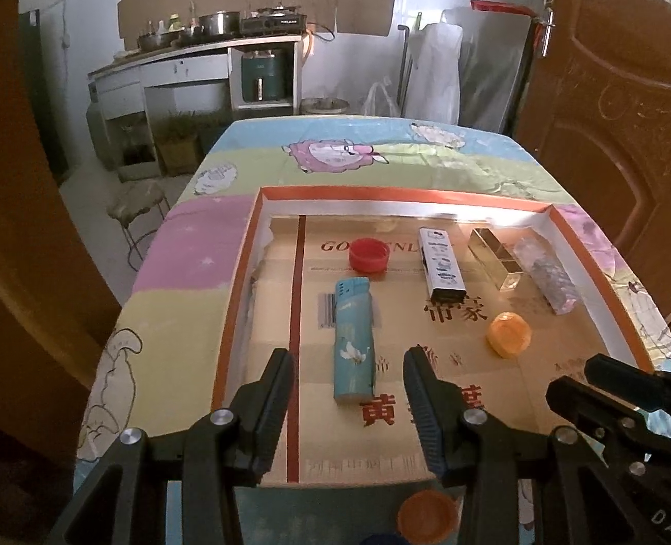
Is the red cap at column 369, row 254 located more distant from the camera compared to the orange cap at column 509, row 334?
Yes
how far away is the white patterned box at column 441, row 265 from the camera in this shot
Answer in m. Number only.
0.223
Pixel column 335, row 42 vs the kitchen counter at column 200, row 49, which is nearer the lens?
kitchen counter at column 200, row 49
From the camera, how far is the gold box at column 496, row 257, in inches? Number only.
9.0
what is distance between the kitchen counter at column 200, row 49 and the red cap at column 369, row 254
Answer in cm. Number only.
151.0
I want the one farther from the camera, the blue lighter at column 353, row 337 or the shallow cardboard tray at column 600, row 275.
shallow cardboard tray
